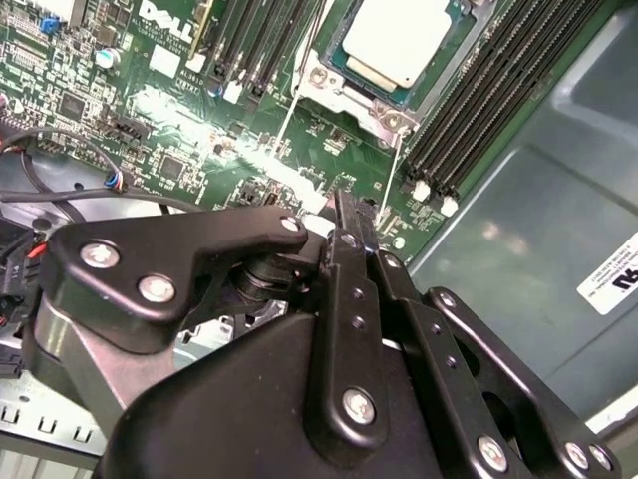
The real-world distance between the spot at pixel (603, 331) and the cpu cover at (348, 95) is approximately 6 in.
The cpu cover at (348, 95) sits 8 in from the camera.
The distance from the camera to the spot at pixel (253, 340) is 3 in.
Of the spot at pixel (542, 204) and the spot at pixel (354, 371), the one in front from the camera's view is the spot at pixel (354, 371).
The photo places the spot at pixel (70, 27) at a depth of 8 in.
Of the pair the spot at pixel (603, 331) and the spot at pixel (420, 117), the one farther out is the spot at pixel (420, 117).
